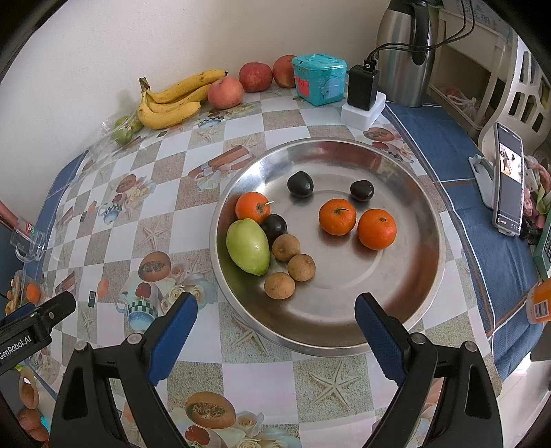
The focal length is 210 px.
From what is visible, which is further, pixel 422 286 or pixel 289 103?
pixel 289 103

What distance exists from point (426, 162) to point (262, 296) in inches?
11.53

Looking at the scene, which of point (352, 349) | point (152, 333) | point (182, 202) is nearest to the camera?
point (152, 333)

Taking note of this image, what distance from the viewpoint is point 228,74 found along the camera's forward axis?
39.2 cm

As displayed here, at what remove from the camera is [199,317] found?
0.632ft

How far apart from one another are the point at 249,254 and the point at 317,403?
0.486ft

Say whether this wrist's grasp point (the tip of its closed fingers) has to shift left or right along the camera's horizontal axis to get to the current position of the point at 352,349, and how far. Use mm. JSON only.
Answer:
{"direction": "right", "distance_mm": 57}

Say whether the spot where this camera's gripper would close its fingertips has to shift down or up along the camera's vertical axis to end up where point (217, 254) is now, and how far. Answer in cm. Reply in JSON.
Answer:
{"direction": "up", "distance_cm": 2.1}

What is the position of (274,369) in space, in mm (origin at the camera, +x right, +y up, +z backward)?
(0, -118, -162)

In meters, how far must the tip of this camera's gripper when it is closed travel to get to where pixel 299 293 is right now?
0.067

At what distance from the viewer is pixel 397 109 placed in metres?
0.305

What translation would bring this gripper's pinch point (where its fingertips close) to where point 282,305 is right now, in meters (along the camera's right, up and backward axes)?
(0.006, -0.026, -0.056)

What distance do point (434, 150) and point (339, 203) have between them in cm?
23.3

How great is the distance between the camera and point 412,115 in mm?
295

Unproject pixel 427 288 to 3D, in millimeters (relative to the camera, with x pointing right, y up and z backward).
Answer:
(134, -45, -145)

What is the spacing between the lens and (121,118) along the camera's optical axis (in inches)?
15.88

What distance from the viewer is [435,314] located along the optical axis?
156mm

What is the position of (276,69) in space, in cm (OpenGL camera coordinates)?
(0.3, 35.1, -34.0)

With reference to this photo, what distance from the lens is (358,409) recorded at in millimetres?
129

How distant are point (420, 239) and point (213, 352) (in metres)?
0.237

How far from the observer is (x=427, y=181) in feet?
0.737

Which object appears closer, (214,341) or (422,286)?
(422,286)

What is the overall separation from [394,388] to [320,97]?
1.372ft

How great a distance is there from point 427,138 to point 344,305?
0.314 m

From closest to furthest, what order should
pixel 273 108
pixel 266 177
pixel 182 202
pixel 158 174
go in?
pixel 266 177 < pixel 182 202 < pixel 158 174 < pixel 273 108

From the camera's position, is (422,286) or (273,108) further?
(273,108)

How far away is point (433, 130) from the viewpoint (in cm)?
27.2
